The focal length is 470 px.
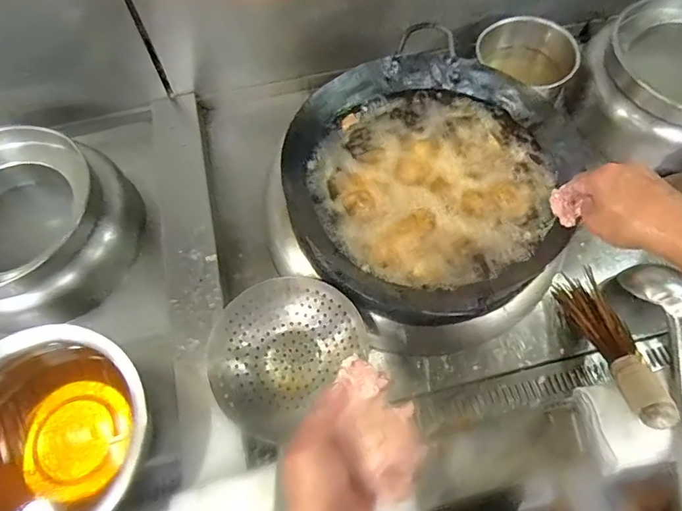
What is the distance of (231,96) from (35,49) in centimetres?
40.4

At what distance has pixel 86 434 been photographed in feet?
2.419

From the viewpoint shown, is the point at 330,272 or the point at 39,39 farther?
the point at 39,39

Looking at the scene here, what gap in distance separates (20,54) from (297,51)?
1.894ft

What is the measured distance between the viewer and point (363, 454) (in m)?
0.405

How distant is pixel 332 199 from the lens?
2.337 ft

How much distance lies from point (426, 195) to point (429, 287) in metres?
0.149

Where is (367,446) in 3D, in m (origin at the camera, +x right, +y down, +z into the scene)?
(0.023, 0.168, 0.409)

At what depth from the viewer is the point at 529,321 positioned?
2.648ft

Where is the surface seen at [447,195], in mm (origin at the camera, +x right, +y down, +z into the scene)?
(162, -91, 705)

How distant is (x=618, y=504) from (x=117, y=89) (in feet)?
3.878

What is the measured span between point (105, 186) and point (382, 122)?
1.724ft

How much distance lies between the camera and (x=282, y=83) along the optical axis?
107.8cm

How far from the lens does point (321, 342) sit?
2.475ft

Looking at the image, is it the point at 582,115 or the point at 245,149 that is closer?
the point at 582,115

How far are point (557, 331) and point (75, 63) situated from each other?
110.9 centimetres

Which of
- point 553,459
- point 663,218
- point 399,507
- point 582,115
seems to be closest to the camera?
point 399,507

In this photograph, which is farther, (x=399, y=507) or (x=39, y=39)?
(x=39, y=39)

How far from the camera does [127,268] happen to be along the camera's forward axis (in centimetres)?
93.3

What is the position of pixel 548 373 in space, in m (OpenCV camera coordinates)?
(0.345, 0.196, 0.776)

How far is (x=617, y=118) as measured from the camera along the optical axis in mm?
923

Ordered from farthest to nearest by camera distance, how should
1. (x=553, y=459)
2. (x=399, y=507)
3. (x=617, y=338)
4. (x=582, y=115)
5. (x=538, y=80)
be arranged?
(x=538, y=80)
(x=582, y=115)
(x=617, y=338)
(x=553, y=459)
(x=399, y=507)

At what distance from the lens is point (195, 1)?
3.111 feet
